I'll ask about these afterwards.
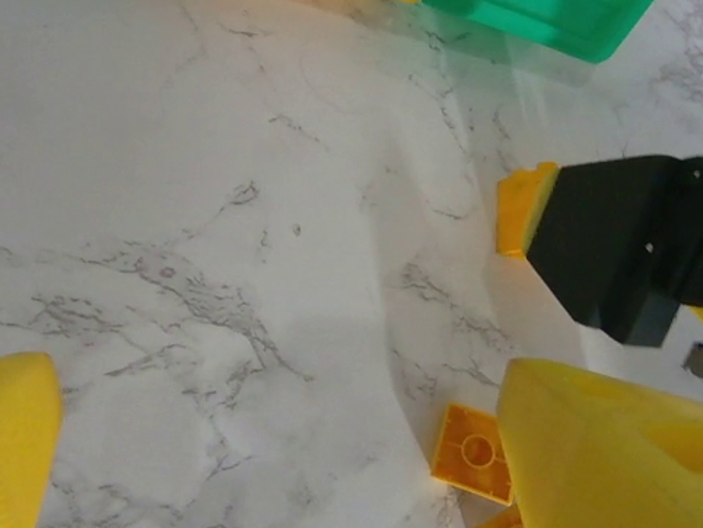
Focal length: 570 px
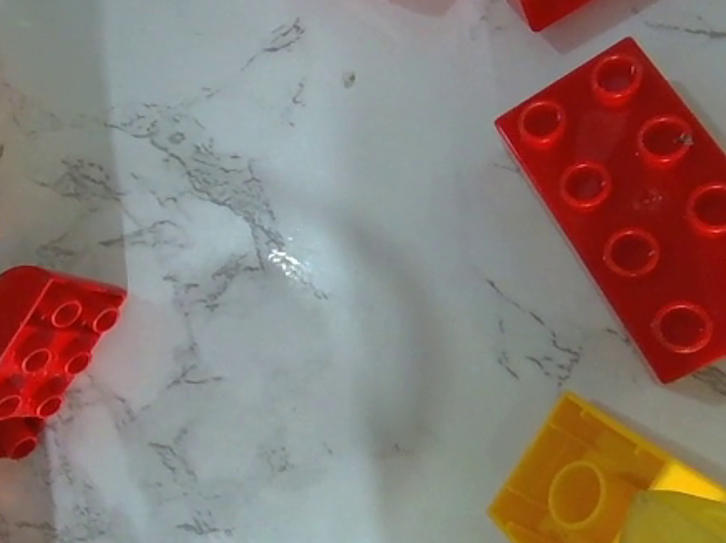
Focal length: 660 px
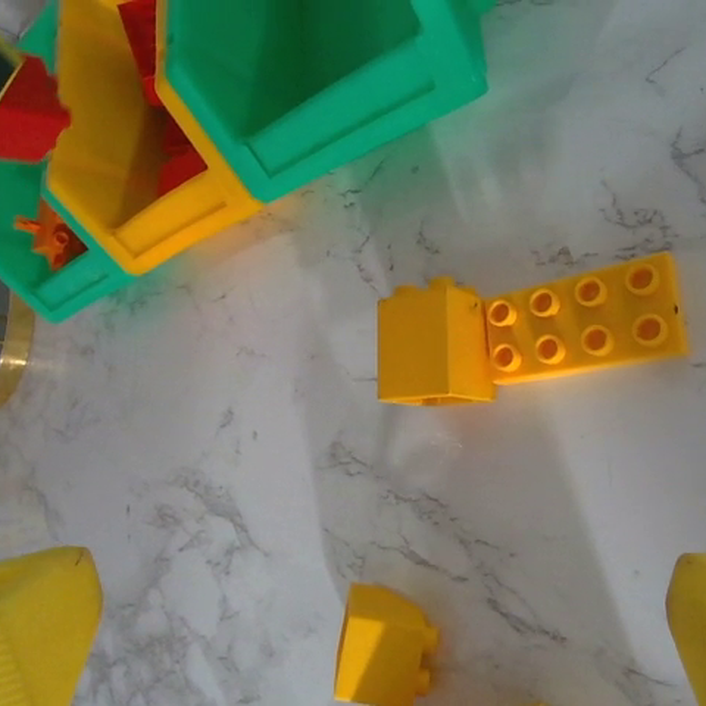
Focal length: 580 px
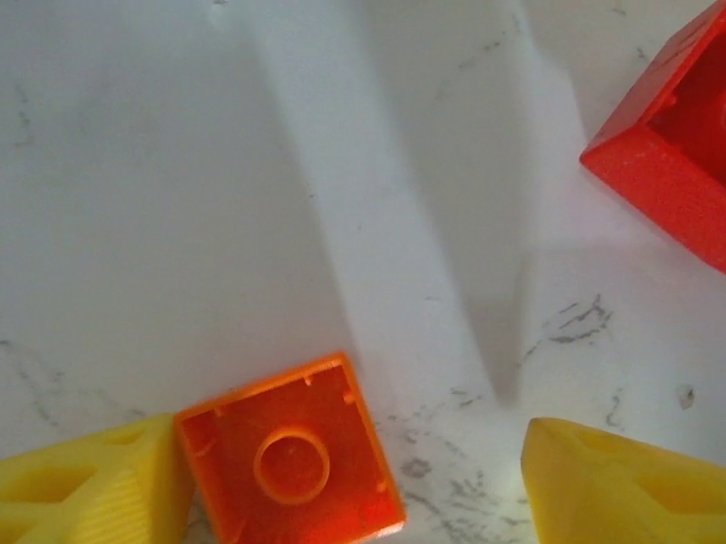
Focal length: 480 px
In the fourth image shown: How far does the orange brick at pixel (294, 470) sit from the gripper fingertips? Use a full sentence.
From the fingertips, the distance to the orange brick at pixel (294, 470) comes to 16 mm.
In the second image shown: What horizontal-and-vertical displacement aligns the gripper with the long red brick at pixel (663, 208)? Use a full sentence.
To point right at the long red brick at pixel (663, 208), I need to shift 68 mm to the right and 31 mm up.
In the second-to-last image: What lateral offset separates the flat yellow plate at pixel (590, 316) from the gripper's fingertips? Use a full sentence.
The off-center distance of the flat yellow plate at pixel (590, 316) from the gripper centerline is 66 mm to the right.
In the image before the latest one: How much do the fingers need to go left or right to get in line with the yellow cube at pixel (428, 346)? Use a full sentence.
To line the gripper up with the yellow cube at pixel (428, 346), it needs to move 15 mm to the right.
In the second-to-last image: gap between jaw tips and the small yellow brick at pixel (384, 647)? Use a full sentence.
The Euclidean distance from the gripper fingertips to the small yellow brick at pixel (384, 647) is 133 mm.
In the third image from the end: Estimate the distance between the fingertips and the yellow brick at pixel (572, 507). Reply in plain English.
Distance from the fingertips to the yellow brick at pixel (572, 507): 59 mm.
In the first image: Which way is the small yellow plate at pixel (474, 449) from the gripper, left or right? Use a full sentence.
The side of the gripper that the small yellow plate at pixel (474, 449) is on is the right.
